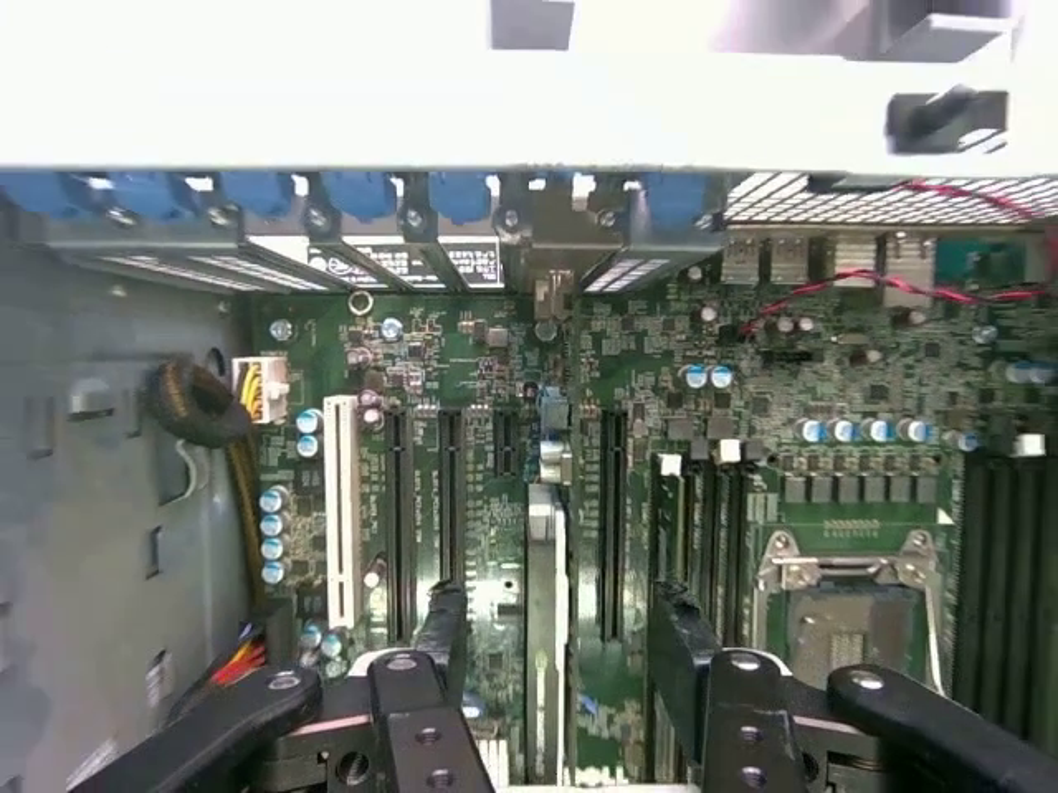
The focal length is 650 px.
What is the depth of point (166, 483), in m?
0.198
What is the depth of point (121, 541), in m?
0.176
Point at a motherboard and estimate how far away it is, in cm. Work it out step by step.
Pixel: (754, 441)
Endpoints: (265, 557), (965, 487)
Size in the image = √((965 − 265)² + (557 − 487)²) = 703 px
Real size ≈ 27.3 cm
Distance = focal length × real size ÷ size in the image = 650 × 27.3 ÷ 703 = 25.2 cm
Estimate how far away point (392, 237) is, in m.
0.139
